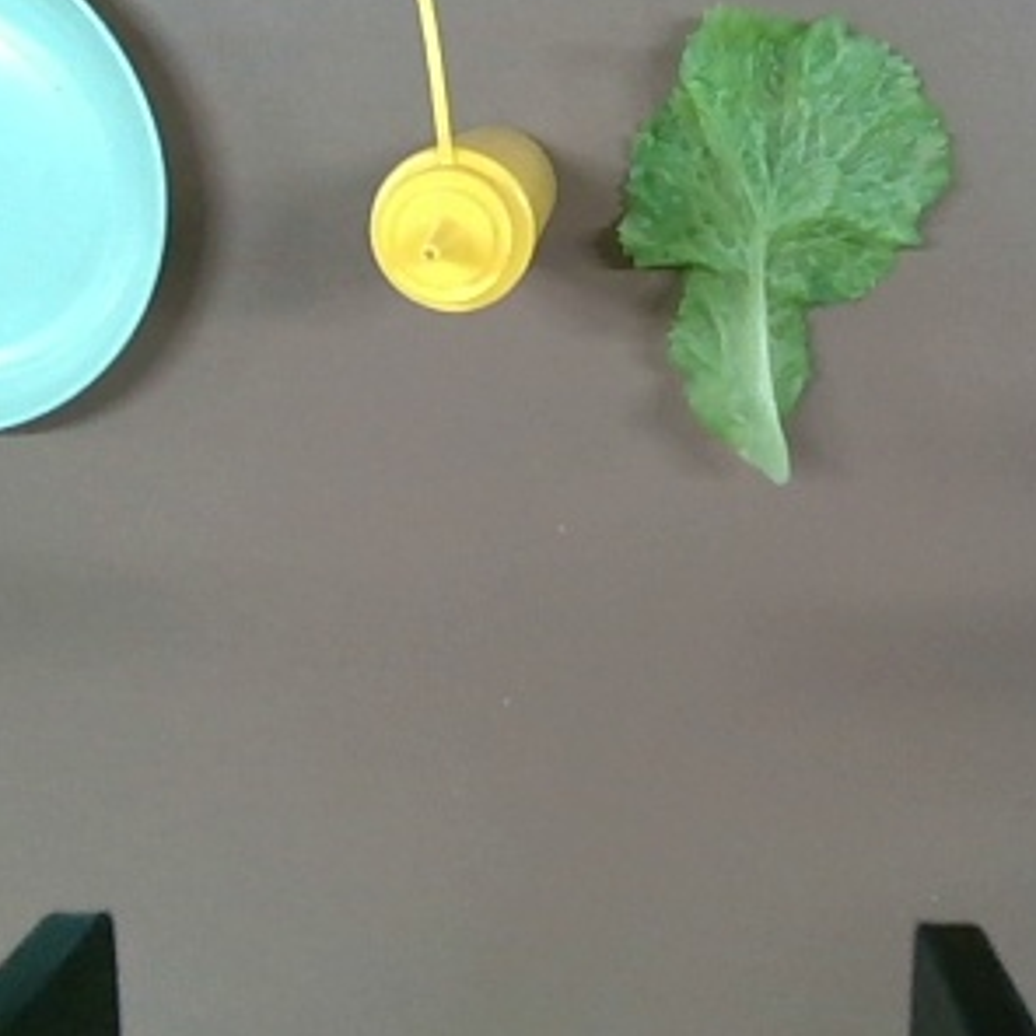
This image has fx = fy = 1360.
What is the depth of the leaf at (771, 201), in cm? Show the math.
Actual span ≈ 14.1 cm
Edges: (681, 371), (860, 35)
Span in the image = √((860 - 681)² + (371 - 35)²) = 381 px
Distance from the camera = focal length × actual span / span in the image = 1360 × 14.1 / 381 = 50.3 cm
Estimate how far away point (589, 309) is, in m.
0.540
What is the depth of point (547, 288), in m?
0.539
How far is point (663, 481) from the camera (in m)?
0.558
